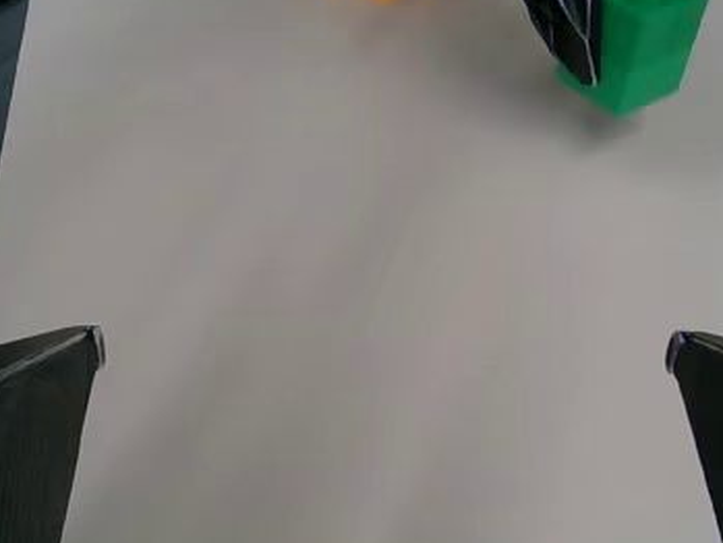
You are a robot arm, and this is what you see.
camera to the spot at pixel <630, 56> distance pls
In centimeters, please.
Answer: It's roughly 28.2 cm from the lens.
The spot at pixel <585, 170> vs the spot at pixel <40, 367>: is the first one nearer the camera?
Answer: no
Estimate depth: the spot at pixel <663, 27>. In centimeters, please.
Answer: Looks like 27.8 cm.
please estimate depth for the spot at pixel <48, 17>
In centimeters, please.
Answer: About 38.9 cm from the camera.
Could you estimate how far the spot at pixel <672, 88> is from the camera? In centimeters, please.
Answer: 30.0 cm from the camera.
What distance is the spot at pixel <632, 137> from the camera at? In centimeters, please.
Answer: I'd estimate 32.2 cm.
